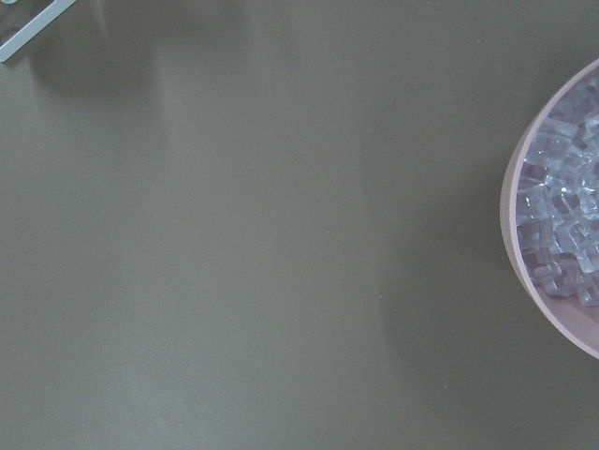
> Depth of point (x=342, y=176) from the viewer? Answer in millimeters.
Looking through the camera, point (x=342, y=176) is about 354 mm away.
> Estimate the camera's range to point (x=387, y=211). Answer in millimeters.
Looking through the camera, point (x=387, y=211) is about 353 mm away.
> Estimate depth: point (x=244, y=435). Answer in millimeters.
From where the picture was taken, point (x=244, y=435) is about 374 mm away.
